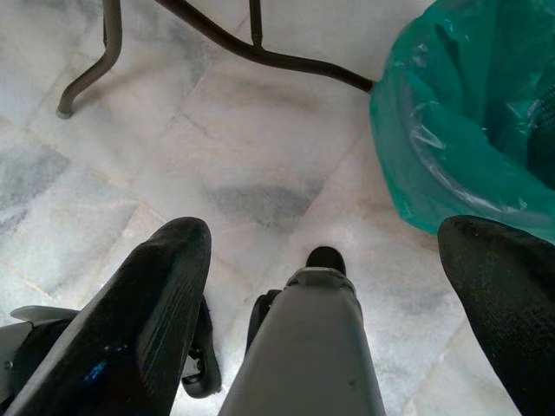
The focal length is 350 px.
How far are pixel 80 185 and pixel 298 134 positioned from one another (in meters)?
0.450

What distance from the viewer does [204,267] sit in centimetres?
9.6

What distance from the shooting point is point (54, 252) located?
0.685 meters

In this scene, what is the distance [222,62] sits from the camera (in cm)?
68.2

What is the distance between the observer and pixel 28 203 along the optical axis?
0.708 m

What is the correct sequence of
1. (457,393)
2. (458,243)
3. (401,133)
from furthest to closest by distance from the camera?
(457,393) → (401,133) → (458,243)

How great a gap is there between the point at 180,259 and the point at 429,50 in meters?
0.355

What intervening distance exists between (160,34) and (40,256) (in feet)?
1.681

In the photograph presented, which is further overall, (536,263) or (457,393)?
(457,393)

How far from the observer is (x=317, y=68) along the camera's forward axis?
55.6 centimetres

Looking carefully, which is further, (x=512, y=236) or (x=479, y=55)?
(x=479, y=55)

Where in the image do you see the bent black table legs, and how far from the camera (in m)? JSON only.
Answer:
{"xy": [260, 54], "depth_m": 0.522}

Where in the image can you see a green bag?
(467,121)

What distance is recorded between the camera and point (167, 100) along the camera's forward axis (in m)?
0.690

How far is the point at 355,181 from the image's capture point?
62.5 centimetres

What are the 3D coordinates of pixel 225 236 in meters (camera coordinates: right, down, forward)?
(-0.097, 0.064, 0.646)

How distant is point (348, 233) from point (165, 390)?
567 millimetres

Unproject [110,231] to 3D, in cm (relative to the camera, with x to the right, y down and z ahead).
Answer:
(-32.5, 5.9, 67.5)

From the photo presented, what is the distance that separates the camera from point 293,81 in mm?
659
